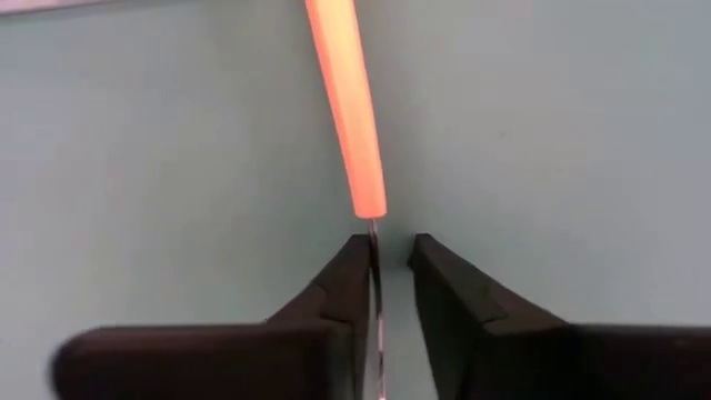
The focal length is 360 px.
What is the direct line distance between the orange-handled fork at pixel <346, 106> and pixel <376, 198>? roughly 2.5 centimeters
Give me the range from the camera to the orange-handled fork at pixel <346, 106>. roughly 9.1 centimeters
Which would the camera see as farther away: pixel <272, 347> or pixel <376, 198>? pixel <376, 198>
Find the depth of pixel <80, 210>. roughly 11.0 centimeters
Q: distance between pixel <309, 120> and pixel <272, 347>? roughly 8.1 centimeters
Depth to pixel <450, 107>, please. roughly 10.5 centimeters
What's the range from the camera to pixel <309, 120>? roughly 10.6 centimeters
